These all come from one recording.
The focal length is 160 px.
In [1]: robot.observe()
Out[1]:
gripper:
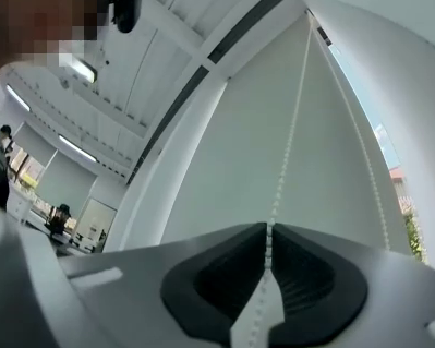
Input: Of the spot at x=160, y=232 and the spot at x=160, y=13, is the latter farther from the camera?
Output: yes
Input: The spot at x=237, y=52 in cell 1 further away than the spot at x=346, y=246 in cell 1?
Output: yes
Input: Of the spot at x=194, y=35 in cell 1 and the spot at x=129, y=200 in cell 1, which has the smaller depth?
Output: The spot at x=194, y=35 in cell 1, I think.
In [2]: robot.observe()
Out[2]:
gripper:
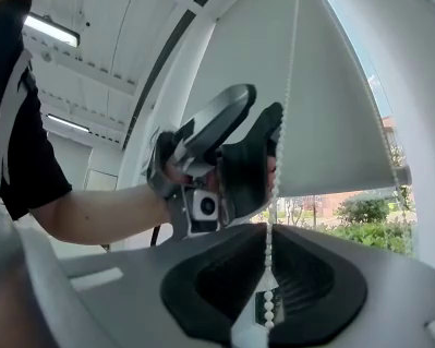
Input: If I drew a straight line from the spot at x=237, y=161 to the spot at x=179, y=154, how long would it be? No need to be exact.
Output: Best guess: 6 centimeters.
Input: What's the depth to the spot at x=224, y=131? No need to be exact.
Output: Roughly 15 centimeters from the viewpoint.
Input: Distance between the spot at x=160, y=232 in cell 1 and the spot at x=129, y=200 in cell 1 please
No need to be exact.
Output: About 169 centimeters apart.
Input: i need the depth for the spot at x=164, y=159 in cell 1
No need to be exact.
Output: Looks like 79 centimeters.
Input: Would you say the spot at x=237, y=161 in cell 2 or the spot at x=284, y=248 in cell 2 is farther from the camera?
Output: The spot at x=237, y=161 in cell 2.
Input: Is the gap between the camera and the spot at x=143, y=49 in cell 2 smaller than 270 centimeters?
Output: yes
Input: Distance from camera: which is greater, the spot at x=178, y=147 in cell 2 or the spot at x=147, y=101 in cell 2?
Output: The spot at x=147, y=101 in cell 2 is further away.
